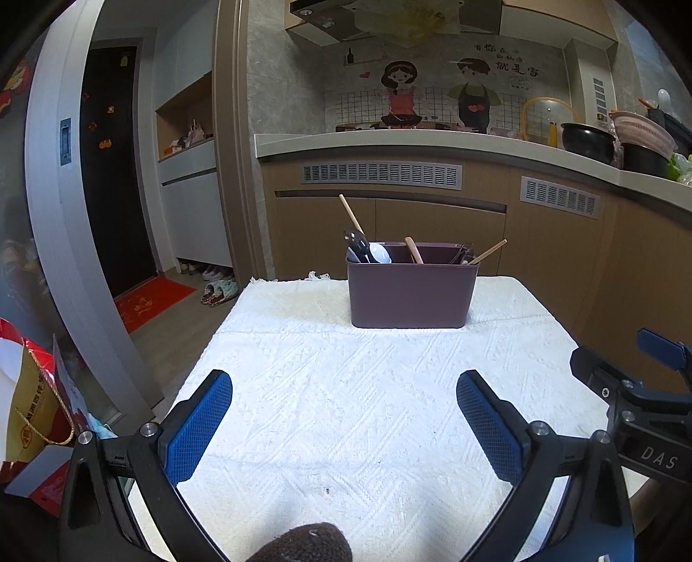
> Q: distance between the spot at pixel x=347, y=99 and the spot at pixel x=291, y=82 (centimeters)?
Approximately 36.5 cm.
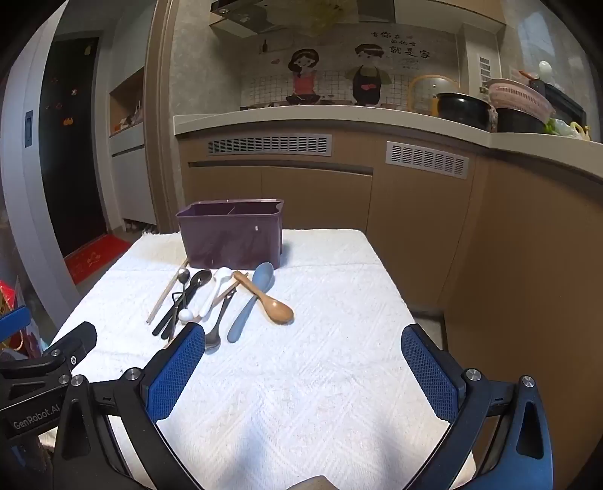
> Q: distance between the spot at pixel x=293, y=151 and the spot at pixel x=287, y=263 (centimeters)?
Approximately 55.2 cm.
